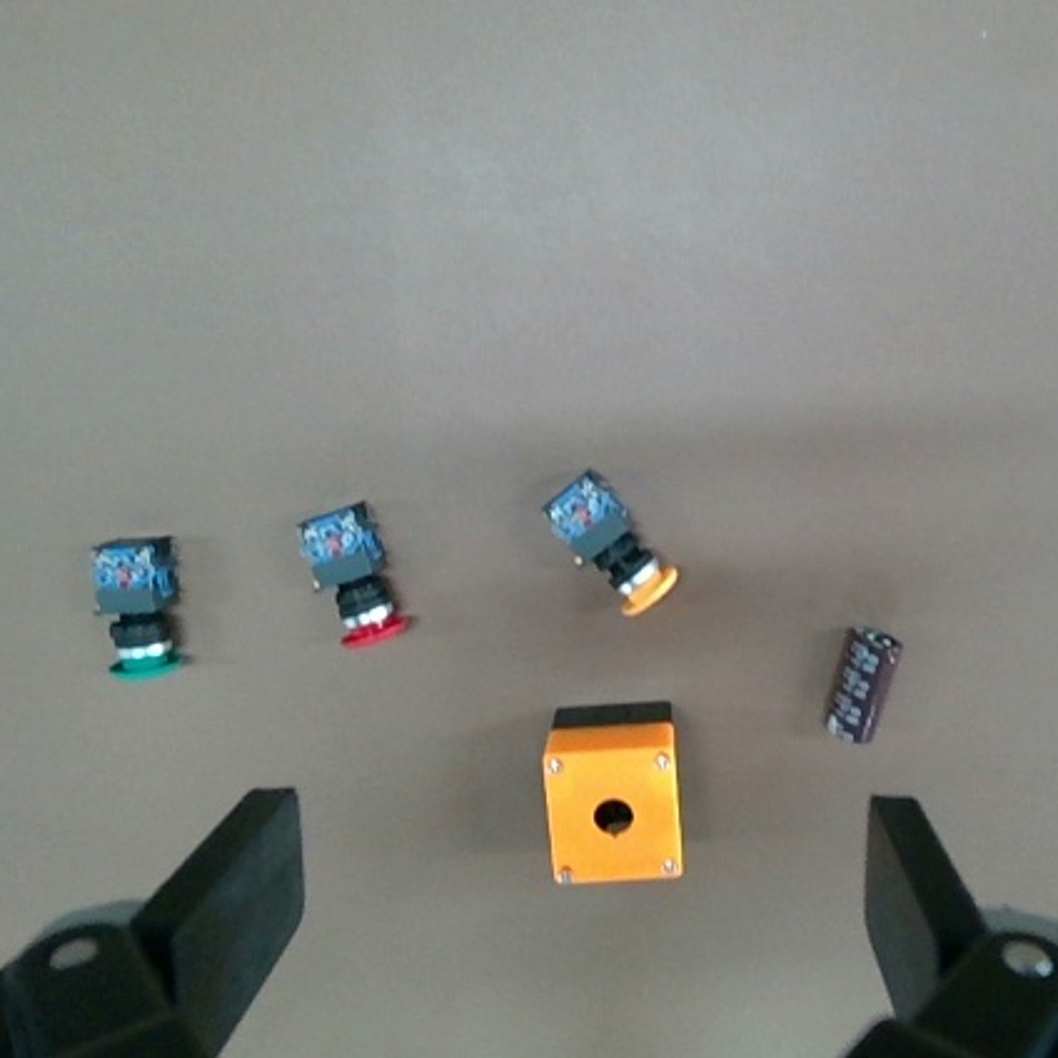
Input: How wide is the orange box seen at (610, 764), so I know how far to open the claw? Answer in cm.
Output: 7.1 cm
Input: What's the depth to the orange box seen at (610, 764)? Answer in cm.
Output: 52.5 cm
